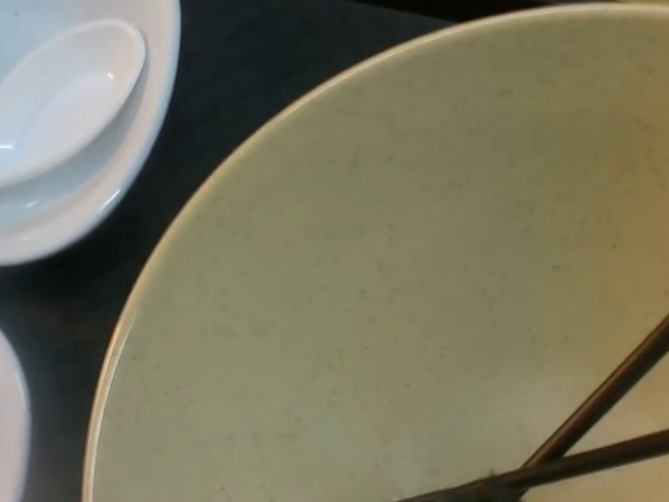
Is it the spot at pixel (87,278) or the bowl @ (368,275) that's farther from the camera? Reply in plain English. -> As for the spot at pixel (87,278) and the bowl @ (368,275), the farther away is the spot at pixel (87,278).
Quick one: depth of the spot at pixel (162,38)? Reply in plain English. -> The spot at pixel (162,38) sits 0.287 m from the camera.
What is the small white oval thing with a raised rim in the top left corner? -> It looks like a white spoon resting in a white dish.
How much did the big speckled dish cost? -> Can't tell from the photo.
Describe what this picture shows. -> A large speckled beige dish with two thin dark sticks over it sits on a dark surface, with a white dish holding a white spoon at the upper left and part of another white item at the left edge.
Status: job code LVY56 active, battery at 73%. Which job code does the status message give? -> The job code is LVY56.
